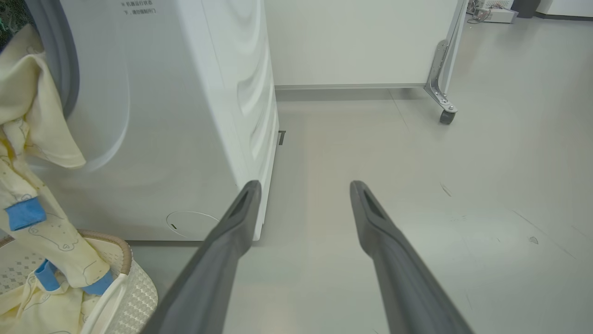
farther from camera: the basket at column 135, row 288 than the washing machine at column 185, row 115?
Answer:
yes
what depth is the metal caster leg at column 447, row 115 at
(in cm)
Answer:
Somewhere near 65.8 cm.
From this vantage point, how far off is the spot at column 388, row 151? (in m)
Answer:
0.595 m, roughly.
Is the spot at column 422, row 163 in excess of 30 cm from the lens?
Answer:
yes
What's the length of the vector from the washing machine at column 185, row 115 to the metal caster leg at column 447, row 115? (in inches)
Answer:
Best guess: 28.1 in.
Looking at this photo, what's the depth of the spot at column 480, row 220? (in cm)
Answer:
Roughly 42.6 cm.
